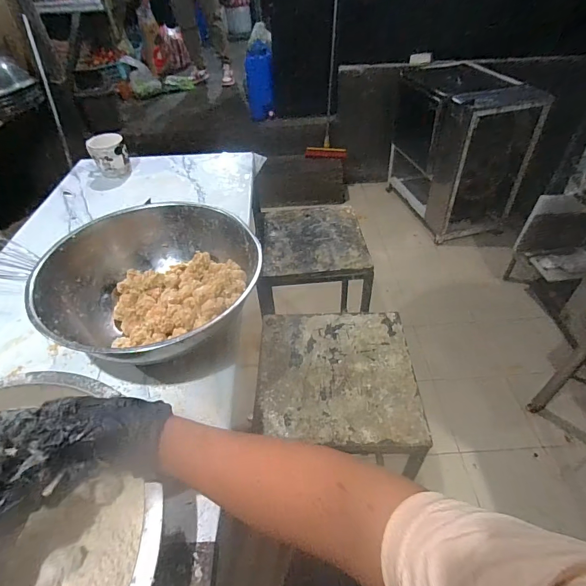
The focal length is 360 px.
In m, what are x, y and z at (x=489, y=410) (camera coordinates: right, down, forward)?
(0.809, 0.483, 1.467)

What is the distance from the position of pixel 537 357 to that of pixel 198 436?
5.467ft

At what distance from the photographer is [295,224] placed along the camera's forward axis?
105.7 cm

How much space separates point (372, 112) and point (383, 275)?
1208mm

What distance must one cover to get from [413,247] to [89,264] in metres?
1.930

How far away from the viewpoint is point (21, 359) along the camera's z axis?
0.565 m

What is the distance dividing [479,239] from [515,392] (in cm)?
106.4

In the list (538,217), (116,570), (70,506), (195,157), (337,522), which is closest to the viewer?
(337,522)

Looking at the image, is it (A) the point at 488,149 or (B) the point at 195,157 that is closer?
(B) the point at 195,157

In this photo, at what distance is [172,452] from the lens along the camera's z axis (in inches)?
12.84

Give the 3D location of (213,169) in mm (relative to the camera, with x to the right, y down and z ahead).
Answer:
(-220, -346, 1004)

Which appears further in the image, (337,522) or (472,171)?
(472,171)

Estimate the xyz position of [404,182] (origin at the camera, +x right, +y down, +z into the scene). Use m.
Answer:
(0.800, -0.793, 2.559)

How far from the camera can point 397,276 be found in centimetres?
200.5

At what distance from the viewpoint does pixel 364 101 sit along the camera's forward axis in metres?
2.415

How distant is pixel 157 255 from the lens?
2.189 ft

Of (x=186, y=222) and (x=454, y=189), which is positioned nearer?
(x=186, y=222)

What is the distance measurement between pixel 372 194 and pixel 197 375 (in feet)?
8.132

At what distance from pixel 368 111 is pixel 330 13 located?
607 millimetres

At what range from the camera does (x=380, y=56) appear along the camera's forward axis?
88.82 inches

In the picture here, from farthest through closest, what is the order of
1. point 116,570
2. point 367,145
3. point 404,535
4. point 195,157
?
1. point 367,145
2. point 195,157
3. point 116,570
4. point 404,535

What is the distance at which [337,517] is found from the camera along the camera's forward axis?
275 mm

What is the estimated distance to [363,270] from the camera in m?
0.899
